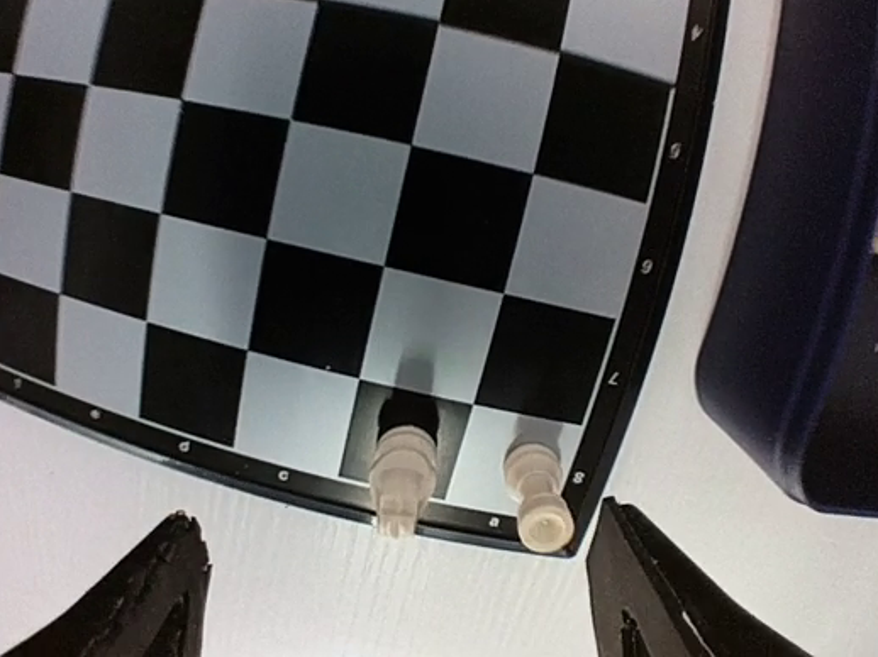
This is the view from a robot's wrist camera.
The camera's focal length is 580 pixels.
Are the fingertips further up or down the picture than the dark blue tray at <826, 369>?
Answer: In the picture, the fingertips appear further down.
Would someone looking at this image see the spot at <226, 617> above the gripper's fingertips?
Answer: No.
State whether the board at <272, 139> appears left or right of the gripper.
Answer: Left, no doubt.
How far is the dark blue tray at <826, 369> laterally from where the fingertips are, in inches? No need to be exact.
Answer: Should be 4 in right.
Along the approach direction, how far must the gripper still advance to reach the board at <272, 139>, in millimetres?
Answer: Roughly 84 mm.
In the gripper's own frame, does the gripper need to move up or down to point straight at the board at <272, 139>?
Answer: In the tool frame, the vertical direction toward the board at <272, 139> is up.
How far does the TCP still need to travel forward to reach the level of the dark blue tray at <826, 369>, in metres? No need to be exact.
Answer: The dark blue tray at <826, 369> is 0.02 m ahead.
